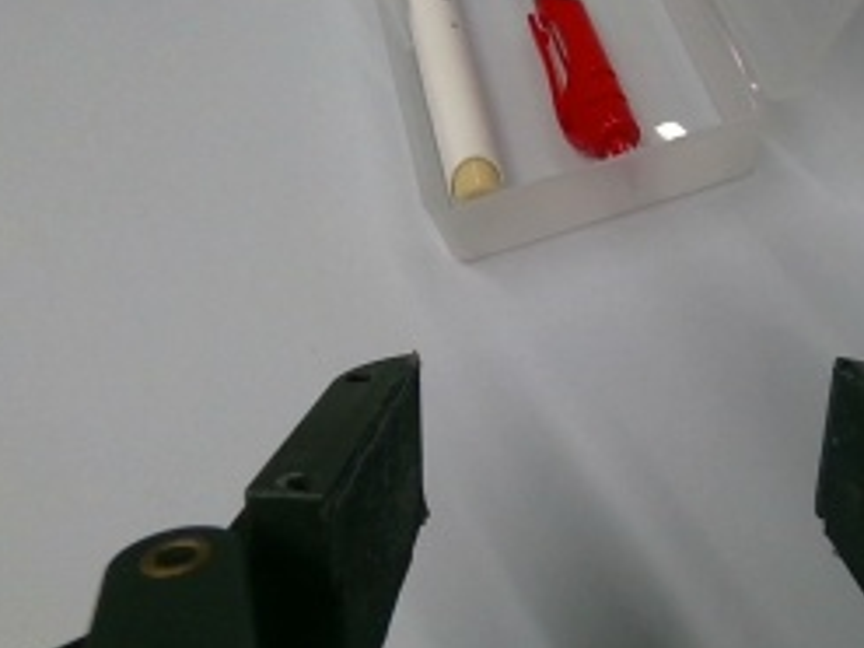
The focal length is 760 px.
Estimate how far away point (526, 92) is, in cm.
18.7
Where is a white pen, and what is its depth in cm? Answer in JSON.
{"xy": [438, 33], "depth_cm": 19.0}
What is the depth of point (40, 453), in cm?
16.7
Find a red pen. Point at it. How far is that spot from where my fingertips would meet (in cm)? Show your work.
Where the fingertips would meet: at (608, 398), depth ≈ 11.2 cm
Red pen: at (603, 134), depth ≈ 16.7 cm
Forward = object depth - fingertip depth = 16.7 - 11.2 = 5.5 cm
Right of the fingertips ≈ 0.3 cm
Down from the fingertips ≈ -5.4 cm
Distance = √(forward² + right² + down²) = √(5.5² + 0.3² + (-5.4)²) = 7.7 cm
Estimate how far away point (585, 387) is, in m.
0.152
